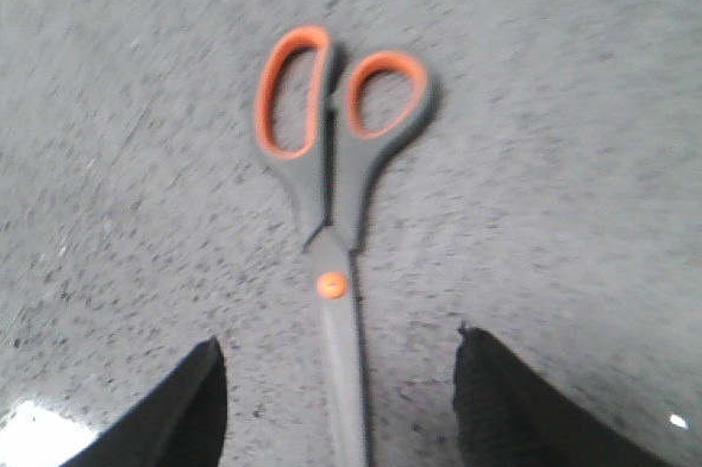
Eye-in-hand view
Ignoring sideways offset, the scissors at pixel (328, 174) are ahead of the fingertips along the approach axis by 13 centimetres.
